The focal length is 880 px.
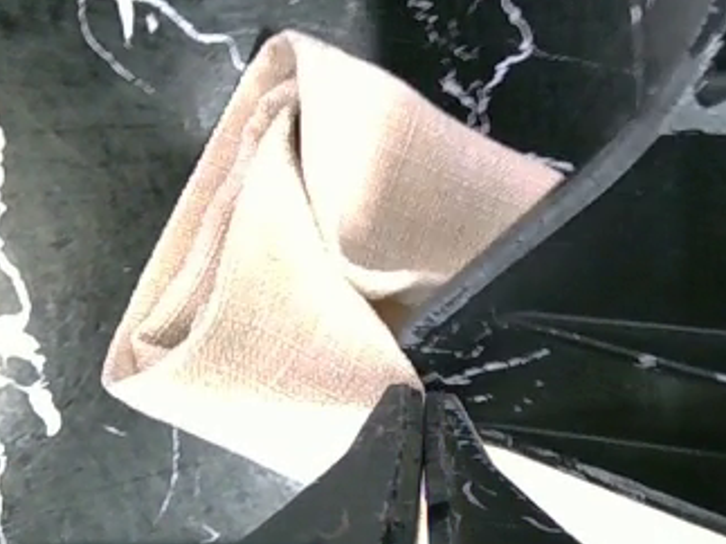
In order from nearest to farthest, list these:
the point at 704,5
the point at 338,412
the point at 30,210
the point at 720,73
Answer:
the point at 720,73 < the point at 338,412 < the point at 30,210 < the point at 704,5

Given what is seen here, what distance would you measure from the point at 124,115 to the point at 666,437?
118 millimetres

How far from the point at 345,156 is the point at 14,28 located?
0.067m

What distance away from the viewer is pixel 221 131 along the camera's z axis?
0.175m

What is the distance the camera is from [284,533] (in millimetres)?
85

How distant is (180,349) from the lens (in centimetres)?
15.4

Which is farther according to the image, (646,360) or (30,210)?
(30,210)

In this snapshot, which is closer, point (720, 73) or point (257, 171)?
point (720, 73)

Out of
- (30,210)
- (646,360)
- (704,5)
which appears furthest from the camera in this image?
(704,5)

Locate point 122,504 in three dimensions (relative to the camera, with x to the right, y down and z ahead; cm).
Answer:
(-5.2, 5.0, 19.2)

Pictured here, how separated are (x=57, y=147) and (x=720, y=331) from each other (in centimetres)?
12.6

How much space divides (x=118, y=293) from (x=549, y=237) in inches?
3.79

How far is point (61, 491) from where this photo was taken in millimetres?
188

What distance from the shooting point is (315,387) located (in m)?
0.151

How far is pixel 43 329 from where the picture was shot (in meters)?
0.181

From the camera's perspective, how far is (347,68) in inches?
6.40

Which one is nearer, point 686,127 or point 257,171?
point 686,127

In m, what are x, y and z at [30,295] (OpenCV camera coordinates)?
(-0.065, 0.005, 0.179)

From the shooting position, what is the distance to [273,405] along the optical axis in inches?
5.98

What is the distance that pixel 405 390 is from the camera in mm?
143

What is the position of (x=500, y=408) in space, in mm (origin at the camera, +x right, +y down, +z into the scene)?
(23, 22, 142)

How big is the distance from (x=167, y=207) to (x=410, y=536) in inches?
4.41

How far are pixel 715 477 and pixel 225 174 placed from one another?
0.104 m
